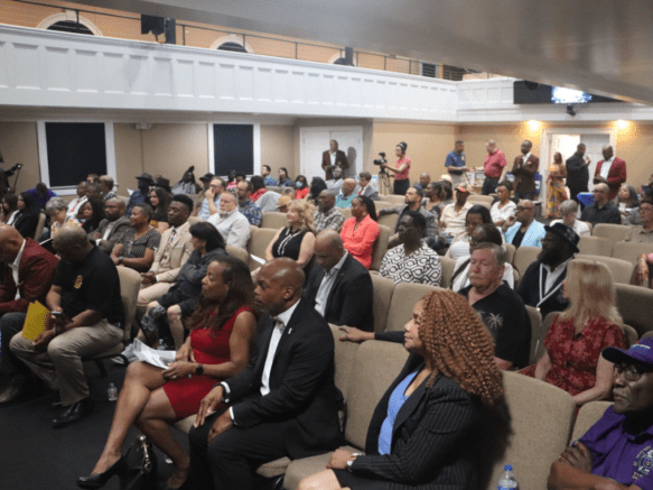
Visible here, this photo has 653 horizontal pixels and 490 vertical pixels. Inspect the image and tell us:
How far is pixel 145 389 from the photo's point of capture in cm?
337

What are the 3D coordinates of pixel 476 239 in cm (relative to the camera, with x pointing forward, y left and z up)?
(450, -105, 4)

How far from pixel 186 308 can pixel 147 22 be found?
8354 millimetres

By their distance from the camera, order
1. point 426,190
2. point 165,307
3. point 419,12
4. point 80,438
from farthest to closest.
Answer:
1. point 426,190
2. point 165,307
3. point 80,438
4. point 419,12

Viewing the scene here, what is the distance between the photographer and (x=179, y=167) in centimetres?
1468

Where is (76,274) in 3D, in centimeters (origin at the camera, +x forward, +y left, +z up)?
(441, 166, -19)

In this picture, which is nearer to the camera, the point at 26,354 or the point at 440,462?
the point at 440,462

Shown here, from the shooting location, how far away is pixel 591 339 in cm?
298

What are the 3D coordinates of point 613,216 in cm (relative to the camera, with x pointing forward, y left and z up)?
(728, -328, 32)

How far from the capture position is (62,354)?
14.1ft

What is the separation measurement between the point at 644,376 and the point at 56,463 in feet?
10.5

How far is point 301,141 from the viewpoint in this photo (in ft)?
55.8

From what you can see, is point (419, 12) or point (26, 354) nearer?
point (419, 12)

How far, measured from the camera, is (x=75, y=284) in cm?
440

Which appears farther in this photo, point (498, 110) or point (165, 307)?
point (498, 110)

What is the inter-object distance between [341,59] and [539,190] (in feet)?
23.1

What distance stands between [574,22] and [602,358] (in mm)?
1838

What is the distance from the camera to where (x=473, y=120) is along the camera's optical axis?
1719 cm

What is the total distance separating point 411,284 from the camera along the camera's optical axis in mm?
4038

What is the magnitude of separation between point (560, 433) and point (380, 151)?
13.7 metres

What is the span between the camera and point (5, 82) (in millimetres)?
10035

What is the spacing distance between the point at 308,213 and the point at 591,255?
2463mm

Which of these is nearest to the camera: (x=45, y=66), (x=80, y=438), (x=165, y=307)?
(x=80, y=438)
